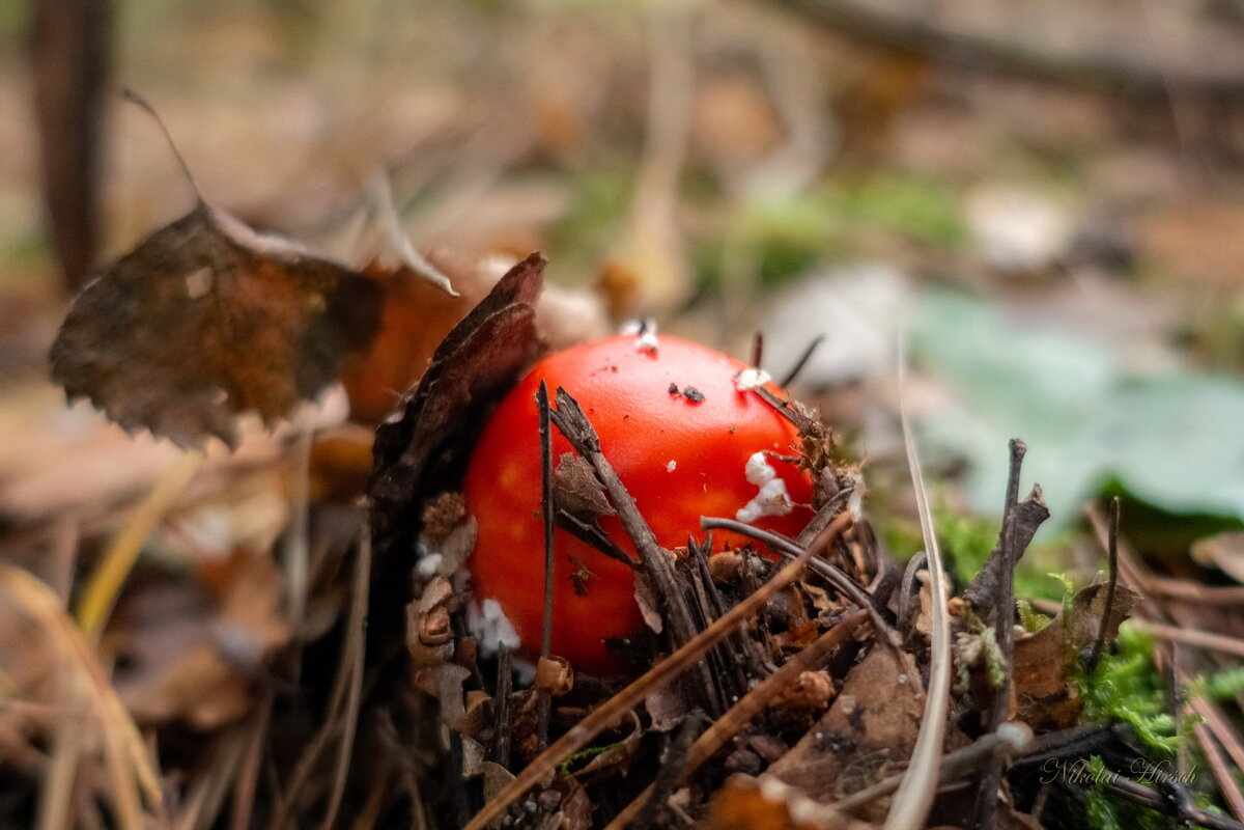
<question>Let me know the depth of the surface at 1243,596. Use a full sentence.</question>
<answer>In this image, the depth of the surface at 1243,596 is roughly 18.1 centimeters.</answer>
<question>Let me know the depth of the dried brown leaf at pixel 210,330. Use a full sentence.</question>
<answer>In this image, the depth of the dried brown leaf at pixel 210,330 is roughly 16.5 centimeters.</answer>
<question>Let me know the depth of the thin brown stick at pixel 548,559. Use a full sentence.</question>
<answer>In this image, the depth of the thin brown stick at pixel 548,559 is roughly 14.0 centimeters.</answer>
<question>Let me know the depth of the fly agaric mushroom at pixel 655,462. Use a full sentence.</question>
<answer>In this image, the depth of the fly agaric mushroom at pixel 655,462 is roughly 14.5 centimeters.</answer>
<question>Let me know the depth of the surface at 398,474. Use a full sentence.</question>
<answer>In this image, the depth of the surface at 398,474 is roughly 15.3 centimeters.</answer>
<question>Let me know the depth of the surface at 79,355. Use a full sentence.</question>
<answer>In this image, the depth of the surface at 79,355 is roughly 15.9 centimeters.</answer>
